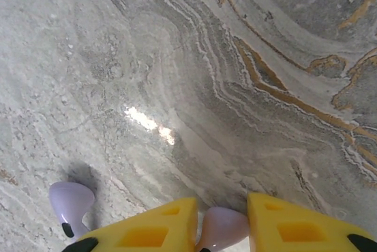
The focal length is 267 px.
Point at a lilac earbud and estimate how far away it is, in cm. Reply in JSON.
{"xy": [225, 228], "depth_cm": 8.6}
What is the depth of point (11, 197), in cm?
11.4
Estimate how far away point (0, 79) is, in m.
0.098
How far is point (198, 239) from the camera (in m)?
0.096
